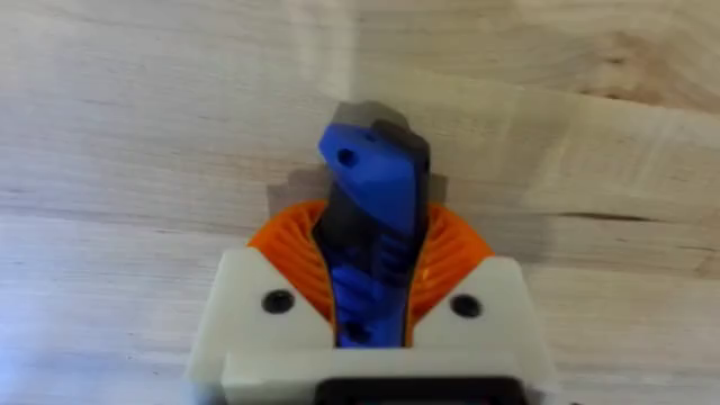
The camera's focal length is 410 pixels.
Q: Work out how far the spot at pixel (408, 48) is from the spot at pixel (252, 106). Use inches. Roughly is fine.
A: 3 in.
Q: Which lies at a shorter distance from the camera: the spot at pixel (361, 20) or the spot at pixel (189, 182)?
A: The spot at pixel (361, 20).
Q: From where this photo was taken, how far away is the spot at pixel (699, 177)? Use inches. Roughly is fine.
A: 8 in.
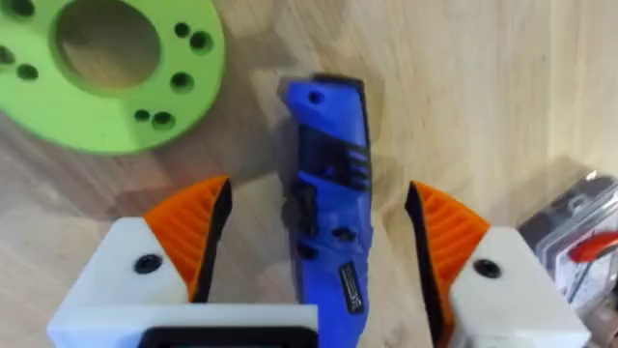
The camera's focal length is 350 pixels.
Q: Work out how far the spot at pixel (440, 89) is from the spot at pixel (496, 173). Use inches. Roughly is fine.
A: 5 in.
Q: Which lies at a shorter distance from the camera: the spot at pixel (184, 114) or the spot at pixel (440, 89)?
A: The spot at pixel (184, 114).
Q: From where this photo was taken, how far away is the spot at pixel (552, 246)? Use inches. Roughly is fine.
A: 14 in.
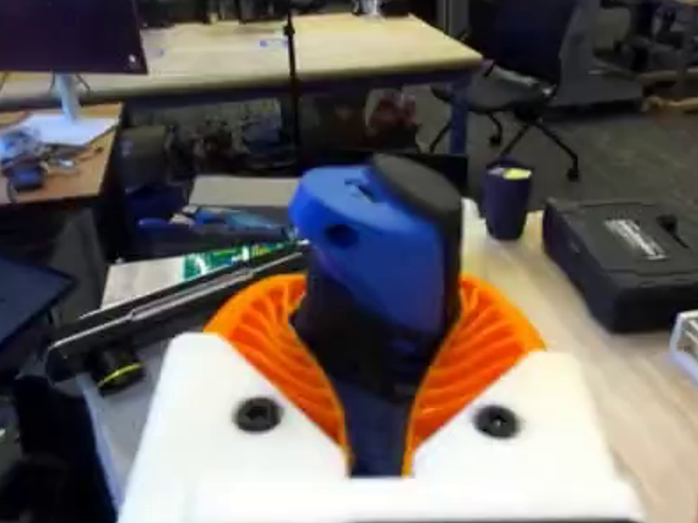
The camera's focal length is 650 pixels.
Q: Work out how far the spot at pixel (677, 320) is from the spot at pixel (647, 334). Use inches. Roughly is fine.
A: 2 in.
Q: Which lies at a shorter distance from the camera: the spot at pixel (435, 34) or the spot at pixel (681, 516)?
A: The spot at pixel (681, 516).
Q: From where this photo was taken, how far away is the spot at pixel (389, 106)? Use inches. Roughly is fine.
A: 127 in.
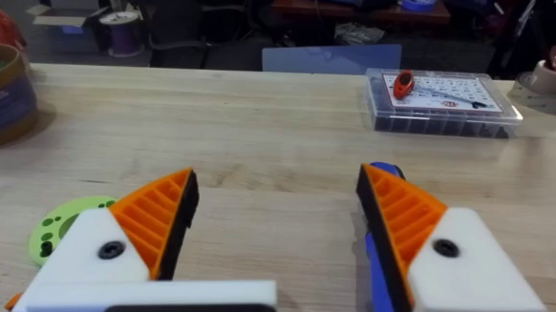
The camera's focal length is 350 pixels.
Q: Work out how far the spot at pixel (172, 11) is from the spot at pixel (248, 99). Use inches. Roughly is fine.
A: 50 in.
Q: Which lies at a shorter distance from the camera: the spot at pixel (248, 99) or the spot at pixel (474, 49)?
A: The spot at pixel (248, 99).
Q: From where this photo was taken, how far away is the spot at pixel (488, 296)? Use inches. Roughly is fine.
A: 4 in.
